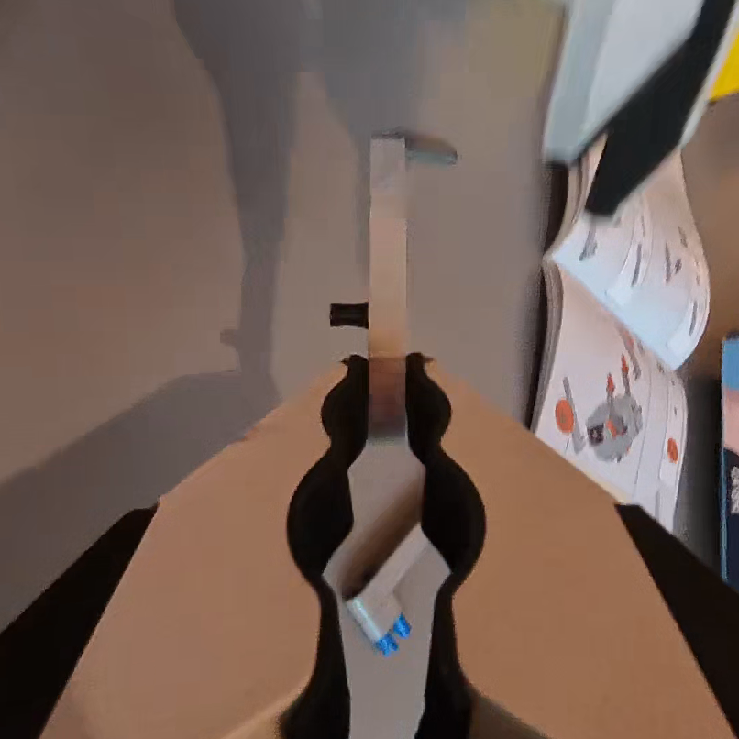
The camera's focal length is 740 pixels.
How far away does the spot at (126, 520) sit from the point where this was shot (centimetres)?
approx. 9.4 cm

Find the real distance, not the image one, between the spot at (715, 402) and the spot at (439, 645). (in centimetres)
approx. 41.8 cm

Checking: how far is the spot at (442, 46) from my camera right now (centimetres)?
approx. 31.3 cm

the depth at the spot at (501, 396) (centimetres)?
approx. 29.3 cm

